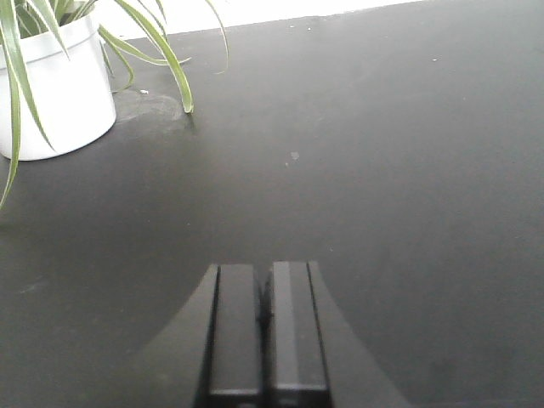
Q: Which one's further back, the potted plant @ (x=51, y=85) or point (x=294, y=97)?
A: point (x=294, y=97)
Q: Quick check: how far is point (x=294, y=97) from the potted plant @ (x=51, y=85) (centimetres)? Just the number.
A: 26.8
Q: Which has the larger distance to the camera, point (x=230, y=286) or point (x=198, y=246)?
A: point (x=198, y=246)
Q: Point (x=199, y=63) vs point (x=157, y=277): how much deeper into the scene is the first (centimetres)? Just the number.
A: 35.3
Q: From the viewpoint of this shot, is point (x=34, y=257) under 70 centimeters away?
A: yes
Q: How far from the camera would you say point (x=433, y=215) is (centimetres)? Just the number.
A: 31.9
